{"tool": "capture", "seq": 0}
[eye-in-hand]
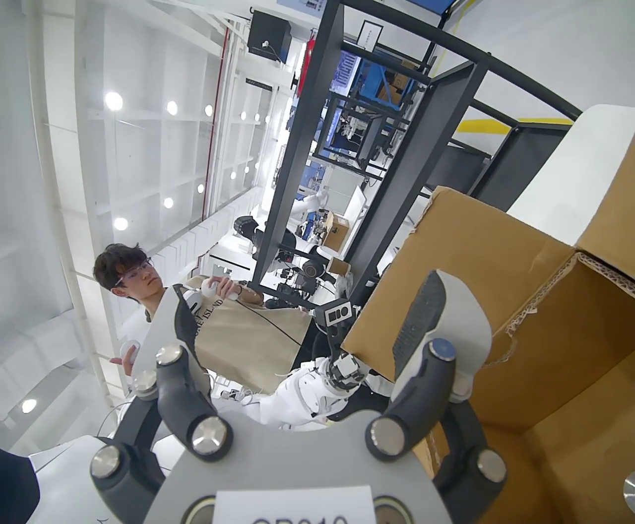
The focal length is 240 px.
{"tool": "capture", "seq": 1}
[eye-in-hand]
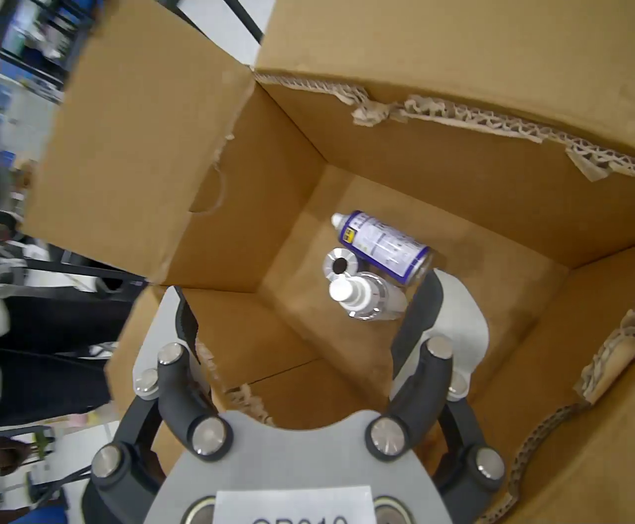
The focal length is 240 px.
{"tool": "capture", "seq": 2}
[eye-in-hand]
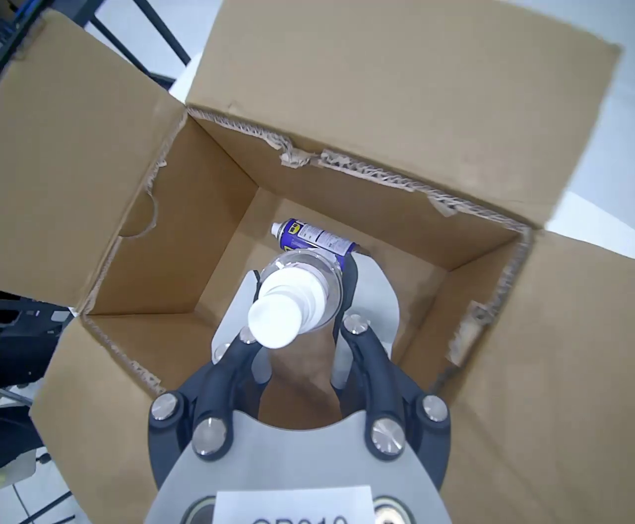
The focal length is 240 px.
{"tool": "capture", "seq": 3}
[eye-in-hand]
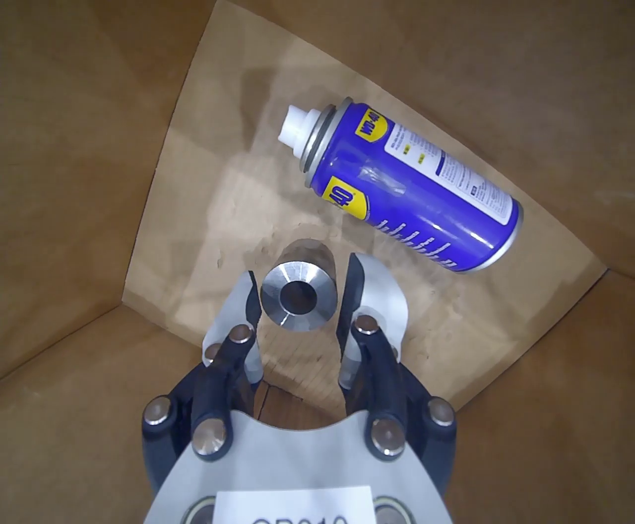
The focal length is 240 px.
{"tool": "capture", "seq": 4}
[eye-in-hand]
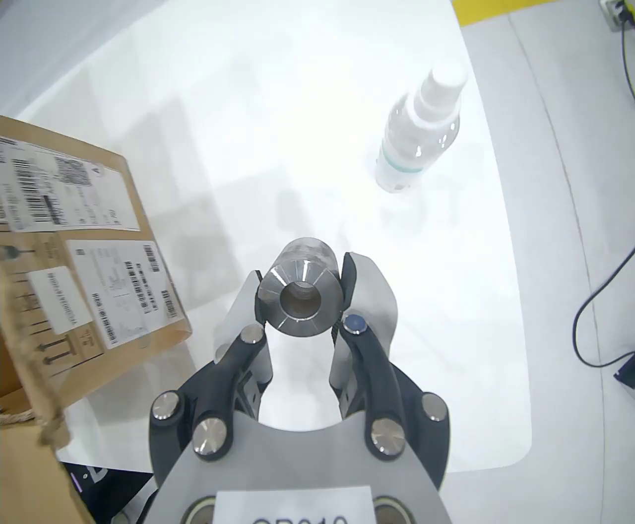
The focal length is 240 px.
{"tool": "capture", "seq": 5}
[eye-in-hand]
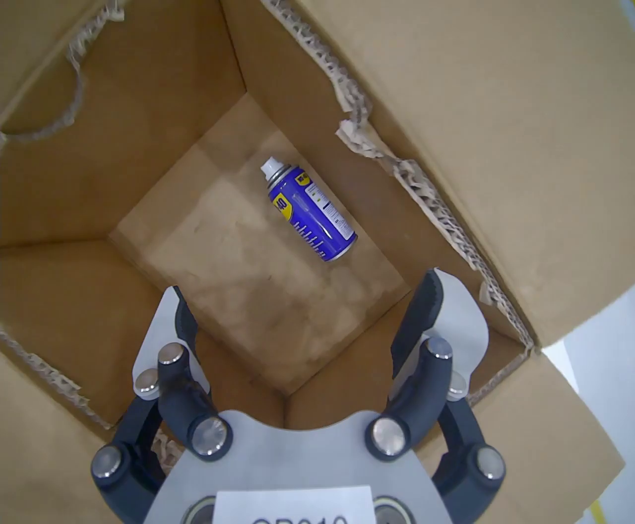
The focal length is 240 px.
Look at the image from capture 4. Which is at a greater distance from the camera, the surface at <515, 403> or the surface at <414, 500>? the surface at <515, 403>
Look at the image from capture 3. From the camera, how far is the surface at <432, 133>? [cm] 13.3 cm
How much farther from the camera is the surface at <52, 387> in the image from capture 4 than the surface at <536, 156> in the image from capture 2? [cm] 2.7 cm
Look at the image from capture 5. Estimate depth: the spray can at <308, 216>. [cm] 23.0 cm
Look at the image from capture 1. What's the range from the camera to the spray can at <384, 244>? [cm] 24.2 cm
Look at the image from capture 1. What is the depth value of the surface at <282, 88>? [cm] 20.1 cm
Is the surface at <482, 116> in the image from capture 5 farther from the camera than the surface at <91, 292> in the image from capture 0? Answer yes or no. no
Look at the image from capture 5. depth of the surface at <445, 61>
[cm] 10.3 cm
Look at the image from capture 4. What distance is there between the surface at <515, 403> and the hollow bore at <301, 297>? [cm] 27.4 cm
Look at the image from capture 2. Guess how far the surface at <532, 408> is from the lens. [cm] 11.1 cm
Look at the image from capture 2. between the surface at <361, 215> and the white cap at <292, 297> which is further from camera the surface at <361, 215>
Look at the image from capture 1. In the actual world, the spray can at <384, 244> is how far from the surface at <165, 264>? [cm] 22.5 cm
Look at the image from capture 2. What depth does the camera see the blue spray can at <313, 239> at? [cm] 28.6 cm
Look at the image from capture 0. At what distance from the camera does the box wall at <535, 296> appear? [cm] 19.7 cm
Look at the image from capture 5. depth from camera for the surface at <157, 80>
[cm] 15.3 cm
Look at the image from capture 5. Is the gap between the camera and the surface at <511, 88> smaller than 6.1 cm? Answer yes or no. no
